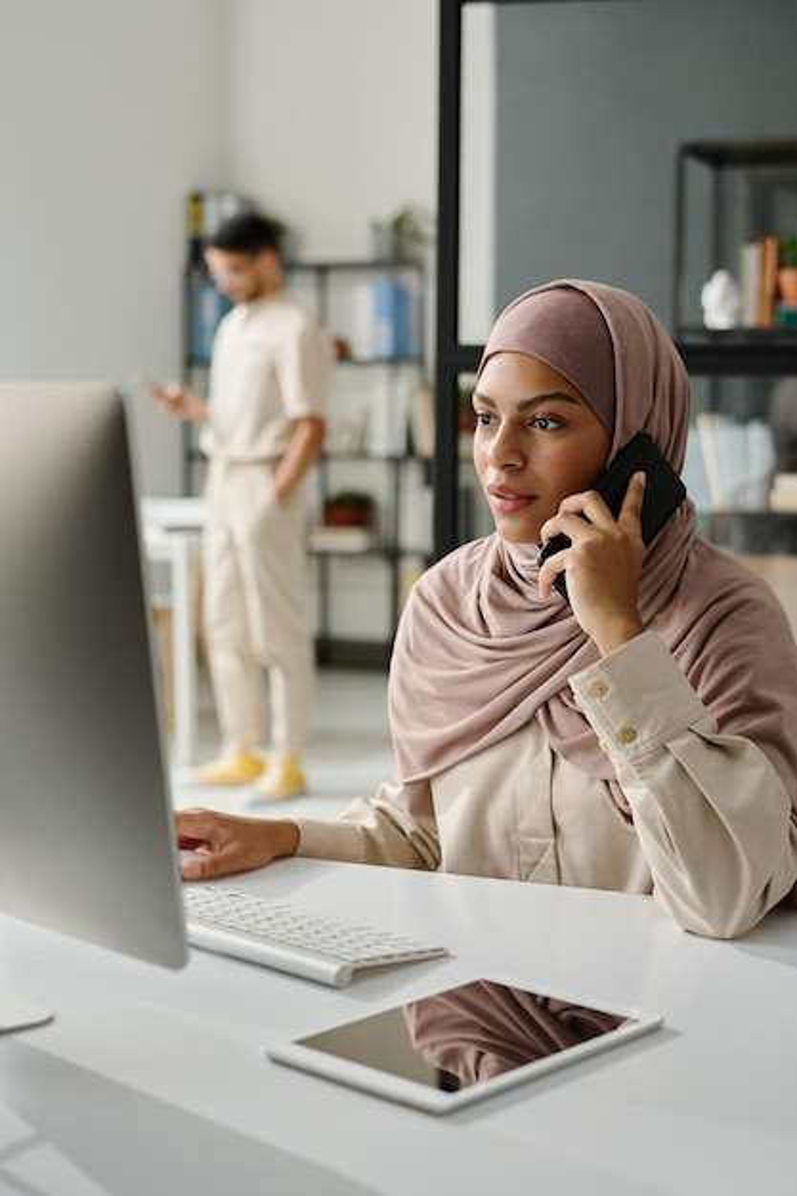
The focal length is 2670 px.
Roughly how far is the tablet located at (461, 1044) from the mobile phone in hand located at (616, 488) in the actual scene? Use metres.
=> The tablet located at (461, 1044) and the mobile phone in hand located at (616, 488) are 0.66m apart.
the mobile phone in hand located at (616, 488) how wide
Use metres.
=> The width of the mobile phone in hand located at (616, 488) is 0.07m.
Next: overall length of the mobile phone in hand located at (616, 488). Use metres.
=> Measured along its longest side, the mobile phone in hand located at (616, 488) is about 0.15m.
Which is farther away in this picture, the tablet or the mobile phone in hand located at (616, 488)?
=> Between the tablet and the mobile phone in hand located at (616, 488), the one lying at greater depth is the mobile phone in hand.
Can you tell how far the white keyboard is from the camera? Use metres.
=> The white keyboard appears at a camera distance of 2.08m.
